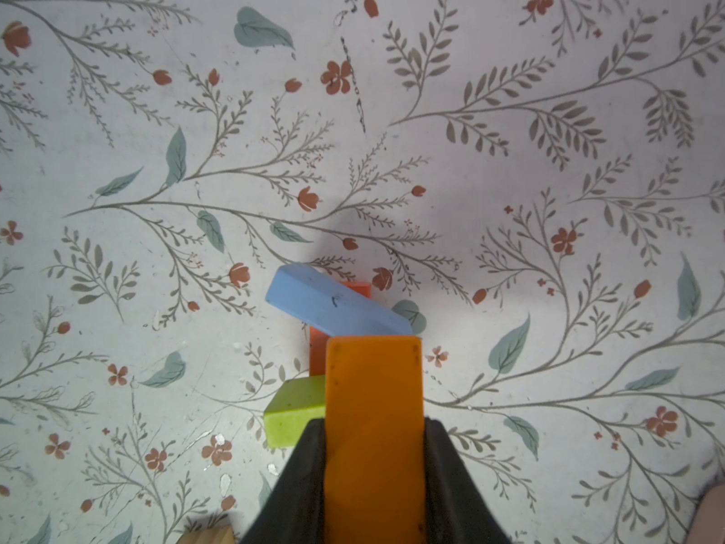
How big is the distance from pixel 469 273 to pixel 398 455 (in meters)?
0.101

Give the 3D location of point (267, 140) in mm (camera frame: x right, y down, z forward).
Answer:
(-50, -65, 161)

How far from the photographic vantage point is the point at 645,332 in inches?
6.08

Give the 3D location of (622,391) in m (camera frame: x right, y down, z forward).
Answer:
(0.140, 0.060, 0.158)

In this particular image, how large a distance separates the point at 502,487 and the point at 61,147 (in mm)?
296

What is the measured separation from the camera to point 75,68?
0.166 metres

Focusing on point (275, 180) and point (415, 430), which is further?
point (275, 180)

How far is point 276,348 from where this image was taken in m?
0.170

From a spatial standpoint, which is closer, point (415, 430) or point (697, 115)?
point (415, 430)

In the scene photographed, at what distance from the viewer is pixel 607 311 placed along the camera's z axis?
15.5 cm

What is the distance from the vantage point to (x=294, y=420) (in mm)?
125

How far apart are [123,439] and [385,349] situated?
182 millimetres

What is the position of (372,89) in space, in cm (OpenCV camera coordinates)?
(0.5, -8.9, 15.5)

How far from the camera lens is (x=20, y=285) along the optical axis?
0.584 ft

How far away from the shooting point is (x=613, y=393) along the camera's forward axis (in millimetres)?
158

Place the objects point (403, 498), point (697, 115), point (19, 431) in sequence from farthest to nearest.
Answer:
point (19, 431) > point (697, 115) > point (403, 498)

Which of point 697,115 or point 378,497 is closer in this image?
point 378,497

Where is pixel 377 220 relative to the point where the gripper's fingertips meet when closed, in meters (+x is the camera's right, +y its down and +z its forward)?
(0.005, -0.074, 0.065)

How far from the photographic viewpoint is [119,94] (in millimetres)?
165

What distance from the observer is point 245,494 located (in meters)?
0.178

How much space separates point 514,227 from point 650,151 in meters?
0.077

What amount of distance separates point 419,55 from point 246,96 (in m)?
0.092

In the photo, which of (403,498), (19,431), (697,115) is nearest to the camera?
(403,498)

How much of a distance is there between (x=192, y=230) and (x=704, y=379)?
0.285 m

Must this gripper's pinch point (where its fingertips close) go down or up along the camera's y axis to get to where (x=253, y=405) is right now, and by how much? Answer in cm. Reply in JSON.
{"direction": "down", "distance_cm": 2.1}

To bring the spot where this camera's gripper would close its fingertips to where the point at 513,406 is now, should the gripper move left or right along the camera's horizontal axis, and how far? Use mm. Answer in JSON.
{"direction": "right", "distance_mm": 79}

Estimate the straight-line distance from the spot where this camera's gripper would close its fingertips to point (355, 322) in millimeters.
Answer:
40
